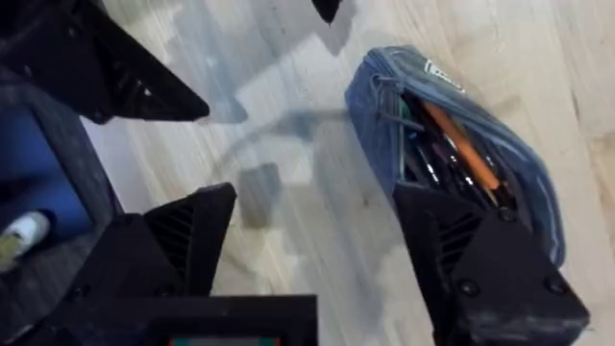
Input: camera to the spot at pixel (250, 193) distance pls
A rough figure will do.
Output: About 35 cm
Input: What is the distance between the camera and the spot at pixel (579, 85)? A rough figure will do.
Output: About 32 cm
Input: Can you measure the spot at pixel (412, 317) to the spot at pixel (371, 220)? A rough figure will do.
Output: About 12 cm
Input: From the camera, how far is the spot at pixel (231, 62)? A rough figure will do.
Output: About 33 cm
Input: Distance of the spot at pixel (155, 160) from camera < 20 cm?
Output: No
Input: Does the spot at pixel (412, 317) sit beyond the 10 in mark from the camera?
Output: Yes
